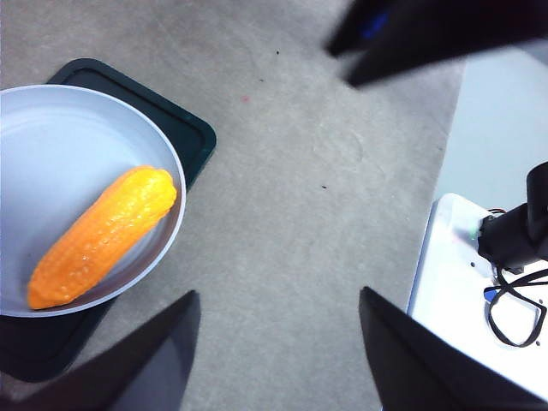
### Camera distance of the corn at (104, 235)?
approx. 29.6cm

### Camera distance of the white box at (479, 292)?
approx. 43.3cm

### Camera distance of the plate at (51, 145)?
approx. 35.1cm

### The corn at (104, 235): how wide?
approx. 4.4cm

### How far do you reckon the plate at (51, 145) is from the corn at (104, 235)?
approx. 11.9cm

